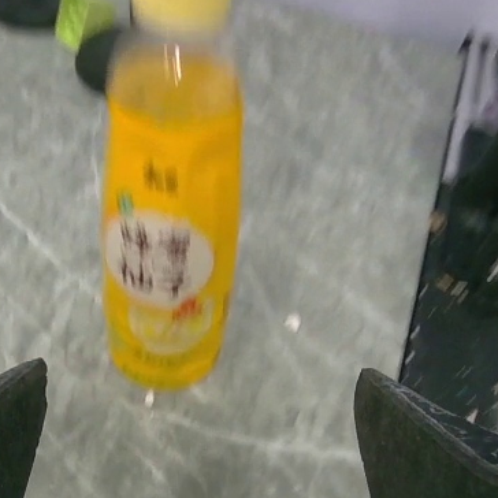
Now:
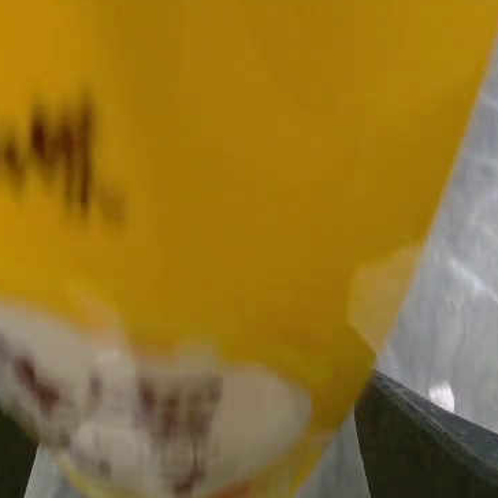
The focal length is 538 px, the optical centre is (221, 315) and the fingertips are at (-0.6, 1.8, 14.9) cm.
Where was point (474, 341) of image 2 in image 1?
[309, 295]
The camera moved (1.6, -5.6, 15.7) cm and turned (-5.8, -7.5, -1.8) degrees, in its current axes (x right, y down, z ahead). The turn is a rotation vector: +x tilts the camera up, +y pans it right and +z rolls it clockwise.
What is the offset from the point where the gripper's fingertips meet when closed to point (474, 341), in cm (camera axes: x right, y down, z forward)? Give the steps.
In image 1: (309, 295)
Lens distortion: small
Without the rotation = (309, 295) rotated by (5.8, 7.5, 1.8) degrees = (386, 243)
Disparity in y = 243 − 341 = -98 px
Pixels from centre = 243 − 315 = -72 px
Depth = (focal length × move down − pixels from centre × move ahead) ÷ disparity = (538 × (-5.6) − (-72) × 15.7) ÷ (-98) = (-3012.8 − (-1130.4)) ÷ (-98) = -1882.4 ÷ (-98) = 19.2 cm
Right of the camera = (x − centre x) × depth ÷ focal length = (474 − 221) × 19.2 ÷ 538 = 9.0 cm
Down from the camera = (y − centre y) × depth ÷ focal length = (341 − 315) × 19.2 ÷ 538 = 0.9 cm
Offset = (right, down, depth) − fingertips = (9.0, 0.9, 19.2) − (-0.6, 1.8, 14.9) = (9.6, -0.9, 4.3) cm
Would the fingertips close on that exact spot? no
